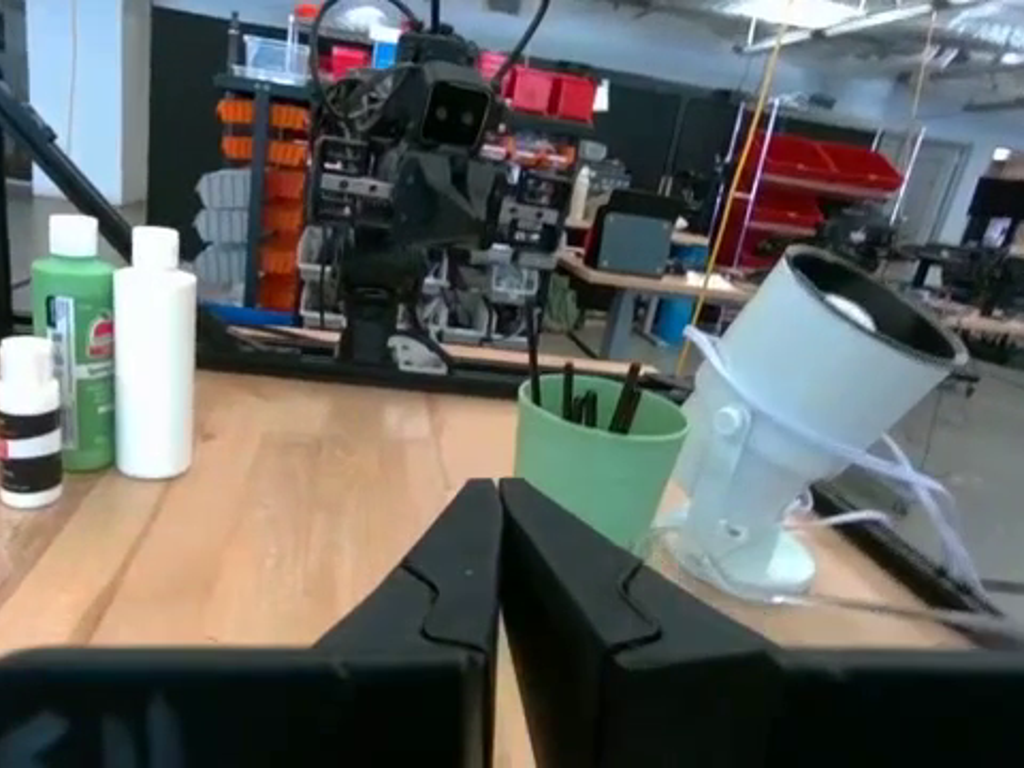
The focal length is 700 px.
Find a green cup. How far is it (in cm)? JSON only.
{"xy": [600, 470], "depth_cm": 32.2}
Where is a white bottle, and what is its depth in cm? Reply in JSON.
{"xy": [154, 289], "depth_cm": 42.0}
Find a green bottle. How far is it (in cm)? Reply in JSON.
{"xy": [73, 278], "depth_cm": 40.3}
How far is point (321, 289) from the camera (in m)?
2.360
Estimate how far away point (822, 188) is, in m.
4.067
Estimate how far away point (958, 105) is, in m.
4.620
